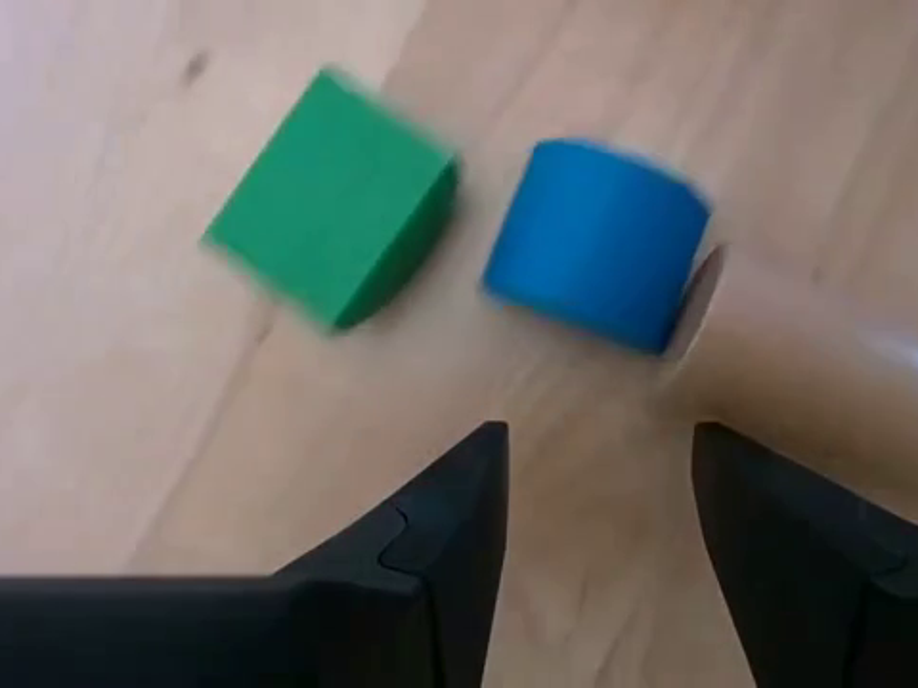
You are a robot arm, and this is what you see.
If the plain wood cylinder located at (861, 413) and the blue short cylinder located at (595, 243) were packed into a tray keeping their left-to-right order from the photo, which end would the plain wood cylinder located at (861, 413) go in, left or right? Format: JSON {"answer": "right"}
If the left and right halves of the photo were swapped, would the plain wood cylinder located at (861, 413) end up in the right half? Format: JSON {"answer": "no"}
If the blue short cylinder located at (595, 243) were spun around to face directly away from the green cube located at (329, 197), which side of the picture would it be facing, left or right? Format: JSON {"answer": "right"}
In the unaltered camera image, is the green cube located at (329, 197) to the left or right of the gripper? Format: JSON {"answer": "left"}
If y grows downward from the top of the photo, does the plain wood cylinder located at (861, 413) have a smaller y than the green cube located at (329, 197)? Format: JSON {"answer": "no"}
